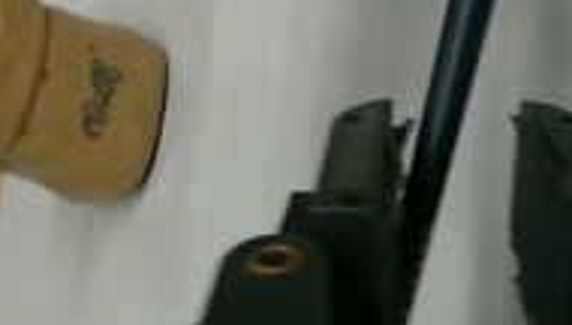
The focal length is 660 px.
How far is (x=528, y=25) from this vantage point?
17.5cm

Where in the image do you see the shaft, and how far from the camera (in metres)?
[477, 1], 0.087 metres

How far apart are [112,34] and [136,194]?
7.4 centimetres

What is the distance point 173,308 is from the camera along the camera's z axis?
0.927 ft

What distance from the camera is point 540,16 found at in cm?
17.3

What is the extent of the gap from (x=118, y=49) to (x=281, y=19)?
8.2 cm

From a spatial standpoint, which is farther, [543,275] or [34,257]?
[34,257]

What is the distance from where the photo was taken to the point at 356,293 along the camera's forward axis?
3.18 inches

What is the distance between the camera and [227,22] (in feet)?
0.955

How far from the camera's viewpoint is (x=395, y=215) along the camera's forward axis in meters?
0.092

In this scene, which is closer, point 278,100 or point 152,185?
point 278,100

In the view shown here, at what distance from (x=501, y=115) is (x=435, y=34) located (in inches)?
1.51

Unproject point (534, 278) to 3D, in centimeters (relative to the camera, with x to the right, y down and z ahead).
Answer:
(3.4, 1.6, 8.7)

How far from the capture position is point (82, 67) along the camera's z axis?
0.290 m

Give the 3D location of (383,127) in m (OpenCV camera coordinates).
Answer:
(0.015, -0.005, 0.101)

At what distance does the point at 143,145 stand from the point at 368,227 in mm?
239

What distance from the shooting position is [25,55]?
0.276 metres

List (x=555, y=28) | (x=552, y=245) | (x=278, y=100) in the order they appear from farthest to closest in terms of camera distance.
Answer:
(x=278, y=100) → (x=555, y=28) → (x=552, y=245)
